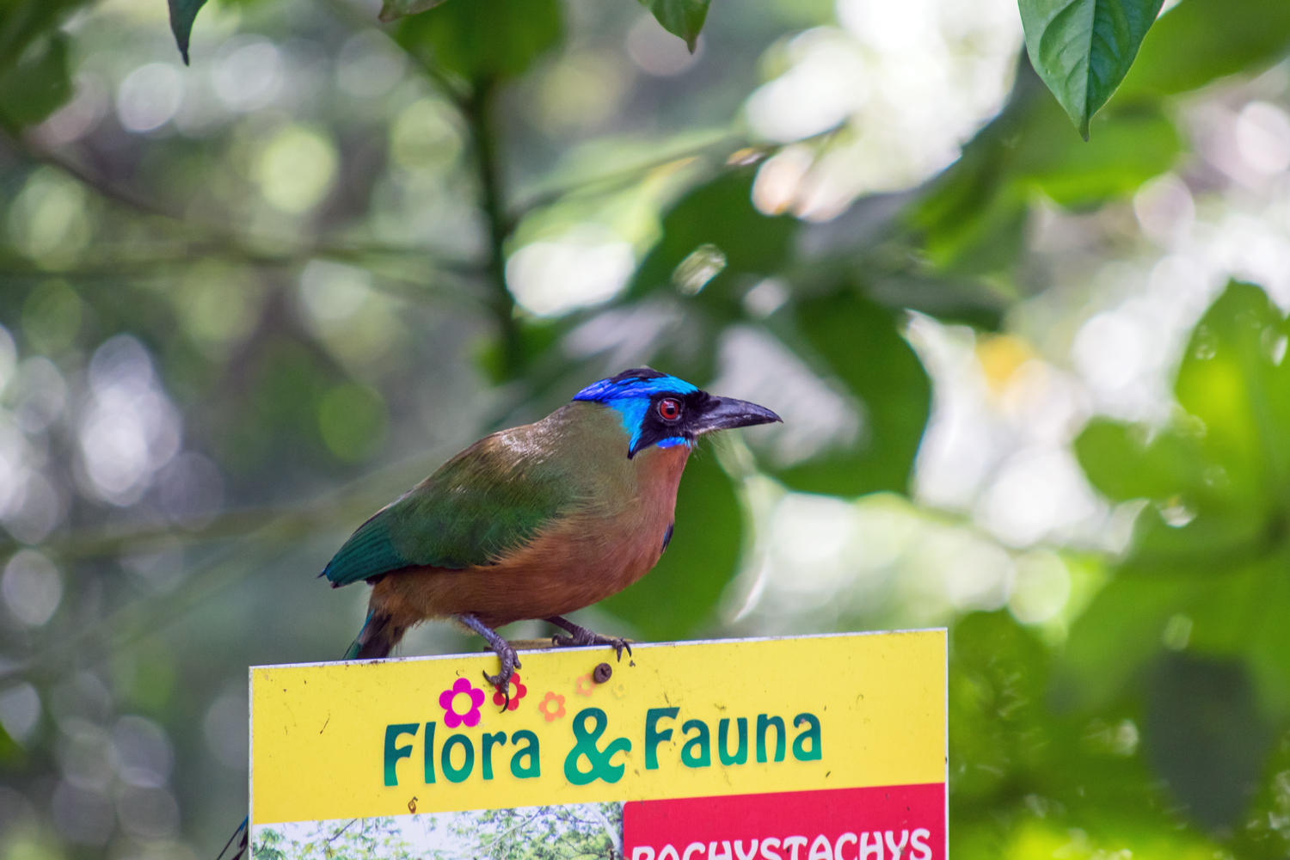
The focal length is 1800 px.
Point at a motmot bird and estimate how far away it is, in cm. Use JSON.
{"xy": [538, 519], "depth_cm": 73.2}
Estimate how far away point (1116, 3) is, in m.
0.629
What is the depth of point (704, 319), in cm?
98.0
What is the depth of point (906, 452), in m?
0.937
